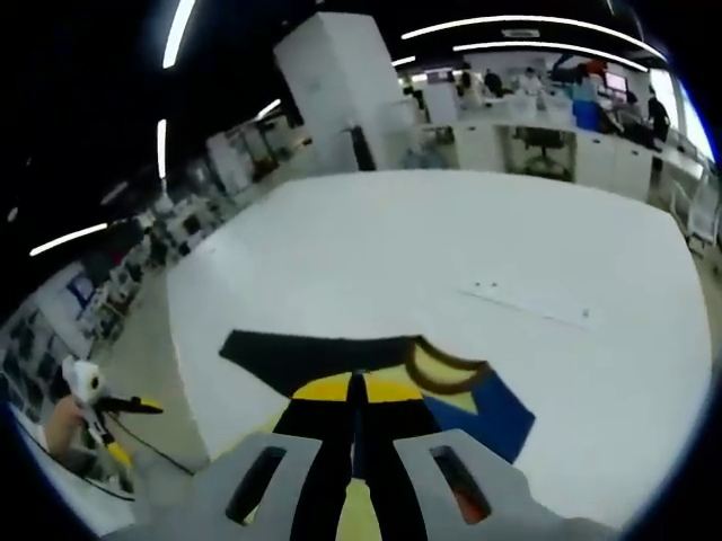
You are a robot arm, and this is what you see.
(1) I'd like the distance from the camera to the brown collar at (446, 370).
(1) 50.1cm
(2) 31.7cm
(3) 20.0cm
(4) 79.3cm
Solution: (2)
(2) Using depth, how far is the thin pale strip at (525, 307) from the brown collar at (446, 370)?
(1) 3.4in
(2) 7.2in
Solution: (2)
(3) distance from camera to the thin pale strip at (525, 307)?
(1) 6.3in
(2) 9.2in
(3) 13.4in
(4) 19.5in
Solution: (3)
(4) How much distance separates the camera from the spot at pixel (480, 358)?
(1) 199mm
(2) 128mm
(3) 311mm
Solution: (3)
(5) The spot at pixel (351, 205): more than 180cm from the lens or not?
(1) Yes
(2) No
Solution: (2)
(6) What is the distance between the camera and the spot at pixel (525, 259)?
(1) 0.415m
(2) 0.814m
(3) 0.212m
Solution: (1)
